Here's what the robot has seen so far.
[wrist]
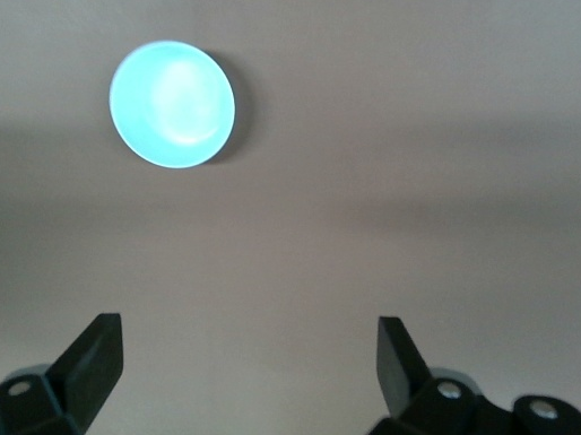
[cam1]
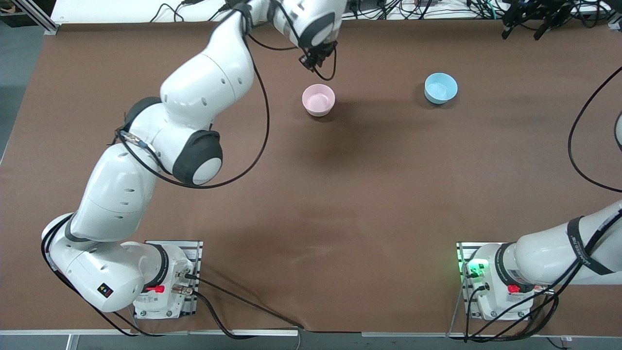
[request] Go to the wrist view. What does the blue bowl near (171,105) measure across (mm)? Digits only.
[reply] 119
